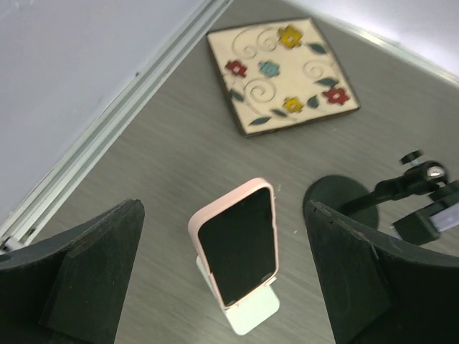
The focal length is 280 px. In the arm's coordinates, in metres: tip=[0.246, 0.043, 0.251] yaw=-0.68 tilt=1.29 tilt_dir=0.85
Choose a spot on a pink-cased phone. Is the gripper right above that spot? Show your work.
Pink-cased phone: pixel (234, 196)
Where the gripper would land: (213, 233)
Gap right in the image ~ 0.015 m
Gap up in the image ~ 0.025 m
Image right, in the arm's axes = (cos(yaw), sin(yaw)) = (cos(-0.68), sin(-0.68)) = (0.778, -0.629)
Image up, in the arm's axes = (-sin(yaw), cos(yaw)) = (0.629, 0.778)
Move = gap right * image right + gap up * image up = 0.015 * (0.778, -0.629) + 0.025 * (0.629, 0.778) = (0.027, 0.010) m
Target = tip + move = (0.246, 0.043) + (0.027, 0.010) = (0.273, 0.053) m
Length of the move = sqrt(0.027**2 + 0.010**2) = 0.029 m
Lined up (within 0.02 m)? 0.029 >= 0.02, so no
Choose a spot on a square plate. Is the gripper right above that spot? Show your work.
Square plate: pixel (282, 75)
Where the gripper would land: (213, 233)
Gap right in the image ~ 0.124 m
Gap up in the image ~ 0.298 m
Image right, in the arm's axes = (cos(yaw), sin(yaw)) = (cos(-0.68), sin(-0.68)) = (0.778, -0.629)
Image up, in the arm's axes = (-sin(yaw), cos(yaw)) = (0.629, 0.778)
Move = gap right * image right + gap up * image up = 0.124 * (0.778, -0.629) + 0.298 * (0.629, 0.778) = (0.284, 0.154) m
Target = tip + move = (0.246, 0.043) + (0.284, 0.154) = (0.530, 0.197) m
Length of the move = sqrt(0.284**2 + 0.154**2) = 0.323 m
Lined up (within 0.02 m)? 0.323 >= 0.02, so no
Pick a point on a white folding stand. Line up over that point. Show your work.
White folding stand: pixel (244, 315)
Where the gripper would land: (213, 233)
Gap right in the image ~ 0.053 m
Gap up in the image ~ -0.065 m
Image right, in the arm's axes = (cos(yaw), sin(yaw)) = (cos(-0.68), sin(-0.68)) = (0.778, -0.629)
Image up, in the arm's axes = (-sin(yaw), cos(yaw)) = (0.629, 0.778)
Move = gap right * image right + gap up * image up = 0.053 * (0.778, -0.629) + (-0.065) * (0.629, 0.778) = (0.000, -0.084) m
Target = tip + move = (0.246, 0.043) + (0.000, -0.084) = (0.246, -0.041) m
Length of the move = sqrt(0.000**2 + (-0.084)**2) = 0.084 m
Already lined up (within 0.02 m)? 0.084 >= 0.02, so no
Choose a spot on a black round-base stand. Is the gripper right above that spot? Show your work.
Black round-base stand: pixel (333, 190)
Where the gripper would land: (213, 233)
Gap right in the image ~ 0.183 m
Gap up in the image ~ 0.094 m
Image right, in the arm's axes = (cos(yaw), sin(yaw)) = (cos(-0.68), sin(-0.68)) = (0.778, -0.629)
Image up, in the arm's axes = (-sin(yaw), cos(yaw)) = (0.629, 0.778)
Move = gap right * image right + gap up * image up = 0.183 * (0.778, -0.629) + 0.094 * (0.629, 0.778) = (0.202, -0.042) m
Target = tip + move = (0.246, 0.043) + (0.202, -0.042) = (0.448, 0.001) m
Length of the move = sqrt(0.202**2 + (-0.042)**2) = 0.206 m
Lined up (within 0.02 m)? 0.206 >= 0.02, so no
